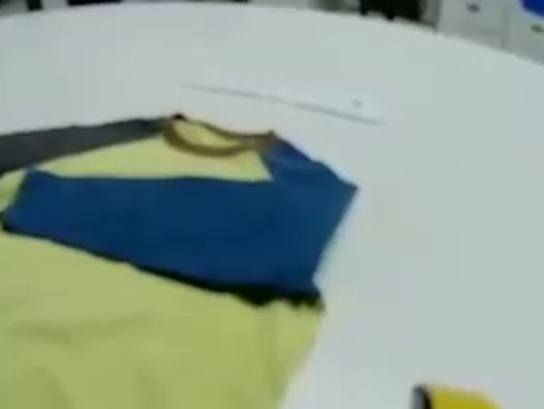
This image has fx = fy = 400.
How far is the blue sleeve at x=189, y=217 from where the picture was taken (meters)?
Seen from the camera, the blue sleeve at x=189, y=217 lies at a depth of 0.328 m.
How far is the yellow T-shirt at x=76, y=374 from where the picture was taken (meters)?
Seen from the camera, the yellow T-shirt at x=76, y=374 lies at a depth of 0.213 m.
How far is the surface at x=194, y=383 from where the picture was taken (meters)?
Seen from the camera, the surface at x=194, y=383 lies at a depth of 0.218 m.
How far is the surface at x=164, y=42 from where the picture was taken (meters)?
Seen from the camera, the surface at x=164, y=42 lies at a depth of 0.740 m.
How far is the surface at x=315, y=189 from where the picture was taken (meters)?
Seen from the camera, the surface at x=315, y=189 lies at a depth of 0.366 m.
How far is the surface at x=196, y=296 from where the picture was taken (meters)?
Seen from the camera, the surface at x=196, y=296 lies at a depth of 0.269 m.
